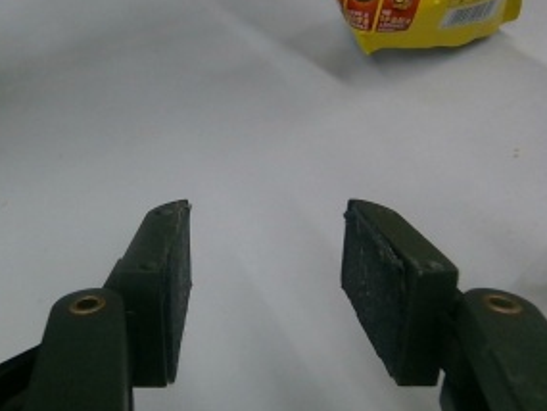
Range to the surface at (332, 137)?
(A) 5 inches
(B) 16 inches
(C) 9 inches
(C)
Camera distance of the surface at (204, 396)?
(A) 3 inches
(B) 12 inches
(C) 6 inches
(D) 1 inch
(C)
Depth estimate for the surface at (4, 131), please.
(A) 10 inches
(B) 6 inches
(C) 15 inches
(A)
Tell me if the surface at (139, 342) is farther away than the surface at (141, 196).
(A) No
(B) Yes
(A)
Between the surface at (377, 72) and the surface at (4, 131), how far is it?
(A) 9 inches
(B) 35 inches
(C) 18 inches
(A)
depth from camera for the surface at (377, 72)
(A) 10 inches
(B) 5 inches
(A)
